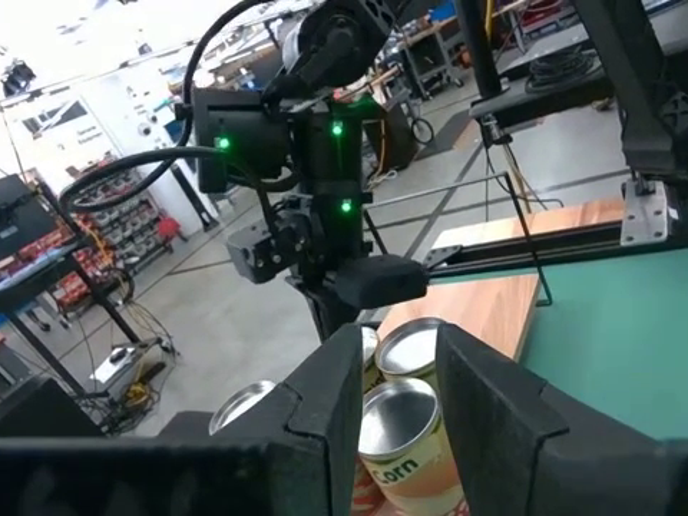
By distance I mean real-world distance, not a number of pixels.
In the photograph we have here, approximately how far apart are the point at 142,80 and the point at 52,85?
3.031 feet

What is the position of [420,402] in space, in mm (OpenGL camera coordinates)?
(51, -96, -308)

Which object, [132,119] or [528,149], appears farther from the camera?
[132,119]

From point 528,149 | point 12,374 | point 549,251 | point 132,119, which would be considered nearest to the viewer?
point 549,251

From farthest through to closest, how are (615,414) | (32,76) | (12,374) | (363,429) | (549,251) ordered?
(32,76) > (12,374) > (549,251) > (615,414) > (363,429)

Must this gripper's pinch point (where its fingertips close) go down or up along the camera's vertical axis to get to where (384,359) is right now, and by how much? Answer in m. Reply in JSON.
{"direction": "down", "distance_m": 0.061}

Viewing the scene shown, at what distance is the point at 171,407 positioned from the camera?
261.7 centimetres

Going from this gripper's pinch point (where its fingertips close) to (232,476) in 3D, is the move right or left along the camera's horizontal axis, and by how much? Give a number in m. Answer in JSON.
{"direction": "left", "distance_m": 0.022}

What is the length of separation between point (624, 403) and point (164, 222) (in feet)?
18.84

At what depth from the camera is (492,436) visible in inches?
2.83

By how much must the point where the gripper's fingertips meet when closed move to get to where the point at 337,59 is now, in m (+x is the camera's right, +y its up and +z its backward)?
(-0.018, 0.155, -0.208)

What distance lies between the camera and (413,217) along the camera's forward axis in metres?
3.31

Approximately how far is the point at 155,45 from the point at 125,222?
6.450 ft

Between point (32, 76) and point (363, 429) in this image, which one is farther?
point (32, 76)

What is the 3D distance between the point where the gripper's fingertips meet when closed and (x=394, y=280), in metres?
0.21

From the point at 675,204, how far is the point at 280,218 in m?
0.46

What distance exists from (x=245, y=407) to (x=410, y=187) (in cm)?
354.8

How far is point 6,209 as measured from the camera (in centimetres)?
277.7

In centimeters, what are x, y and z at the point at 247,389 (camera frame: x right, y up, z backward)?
(-9.0, -12.3, -43.5)

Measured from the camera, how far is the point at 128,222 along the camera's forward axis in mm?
5387

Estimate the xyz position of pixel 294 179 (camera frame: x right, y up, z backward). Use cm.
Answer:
(-3.8, 6.0, -36.1)

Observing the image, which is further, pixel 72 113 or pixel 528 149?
pixel 72 113

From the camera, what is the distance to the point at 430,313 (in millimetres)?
578

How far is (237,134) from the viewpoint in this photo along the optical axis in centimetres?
33.1

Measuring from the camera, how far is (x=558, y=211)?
712 mm

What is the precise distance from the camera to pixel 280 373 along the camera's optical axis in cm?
239.3

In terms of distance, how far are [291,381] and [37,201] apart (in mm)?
3542
